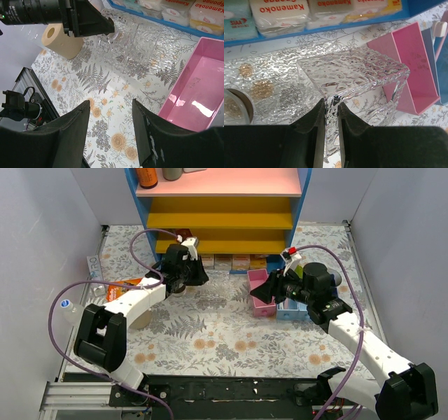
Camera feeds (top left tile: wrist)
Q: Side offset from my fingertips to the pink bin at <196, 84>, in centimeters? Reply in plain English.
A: The side-to-side move that centers the gripper on the pink bin at <196, 84> is 17.7 cm to the right.
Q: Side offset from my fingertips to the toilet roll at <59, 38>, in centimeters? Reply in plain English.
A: The side-to-side move that centers the gripper on the toilet roll at <59, 38> is 17.4 cm to the left.
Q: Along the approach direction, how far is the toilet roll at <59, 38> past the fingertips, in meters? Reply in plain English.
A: Measured along the approach axis, the fingertips are short of the toilet roll at <59, 38> by 0.327 m.
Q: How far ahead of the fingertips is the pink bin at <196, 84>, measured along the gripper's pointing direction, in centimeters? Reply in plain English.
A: For the fingertips to be even with the pink bin at <196, 84>, the arm must advance 10.6 cm.
